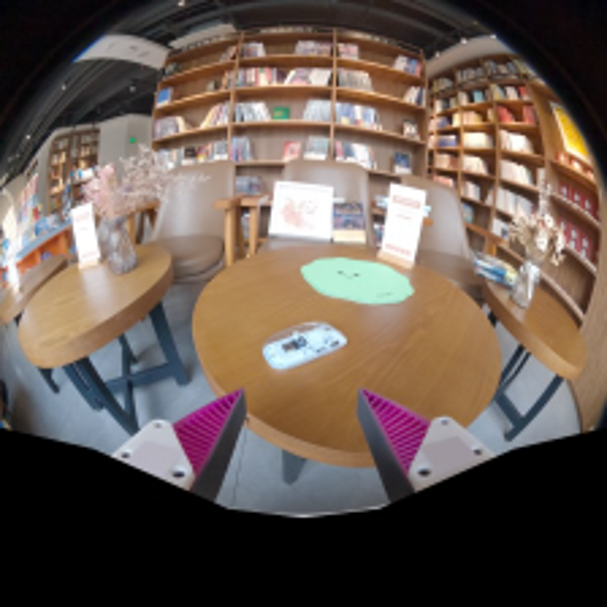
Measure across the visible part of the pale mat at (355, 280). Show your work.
Real size ~ 23.9 cm
Endpoints: (303, 275), (409, 286)
Size in the image = sqrt((409 - 303)**2 + (286 - 275)**2) = 107 px
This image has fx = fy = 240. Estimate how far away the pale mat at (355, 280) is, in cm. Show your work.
Distance from the camera = focal length * real size / size in the image = 240 * 23.9 / 107 = 53.6 cm
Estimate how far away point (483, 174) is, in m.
1.84
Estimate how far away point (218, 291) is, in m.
0.44
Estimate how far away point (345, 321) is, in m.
0.38
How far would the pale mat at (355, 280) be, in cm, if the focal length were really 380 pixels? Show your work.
Distance from the camera = focal length * real size / size in the image = 380 * 23.9 / 107 = 84.9 cm
